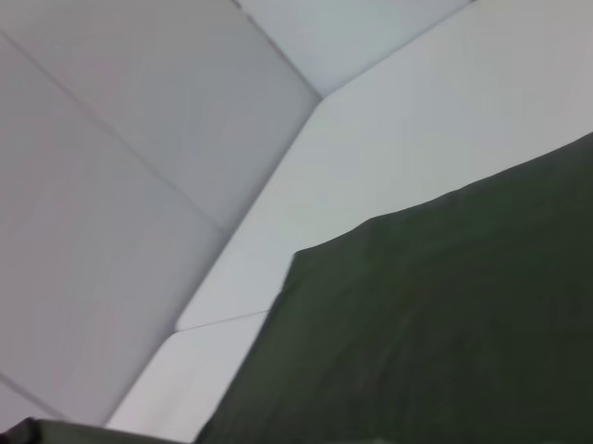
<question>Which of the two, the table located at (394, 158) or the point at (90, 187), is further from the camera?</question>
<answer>The point at (90, 187).</answer>
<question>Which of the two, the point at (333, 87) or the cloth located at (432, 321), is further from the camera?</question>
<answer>The point at (333, 87).</answer>
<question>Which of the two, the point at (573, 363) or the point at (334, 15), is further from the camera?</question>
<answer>The point at (334, 15).</answer>
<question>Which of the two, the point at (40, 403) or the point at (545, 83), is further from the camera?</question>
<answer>The point at (40, 403).</answer>
